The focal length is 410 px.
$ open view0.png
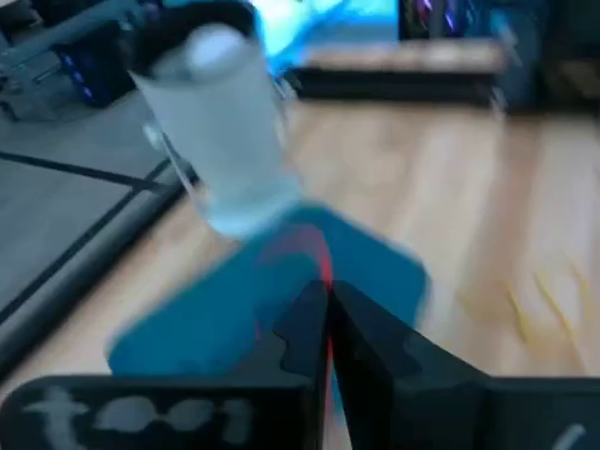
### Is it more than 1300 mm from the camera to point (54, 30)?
yes

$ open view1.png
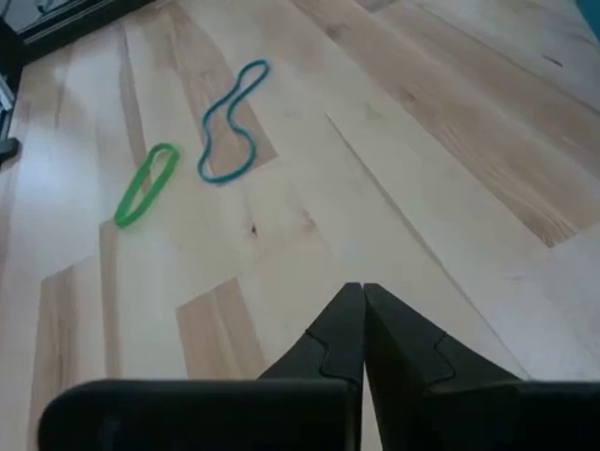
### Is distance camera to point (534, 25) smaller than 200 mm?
no

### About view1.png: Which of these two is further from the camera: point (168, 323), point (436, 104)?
point (436, 104)

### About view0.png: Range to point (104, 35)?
2884 mm

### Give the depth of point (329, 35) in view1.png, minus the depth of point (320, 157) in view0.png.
-134 mm

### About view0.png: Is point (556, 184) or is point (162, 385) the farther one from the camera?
point (556, 184)

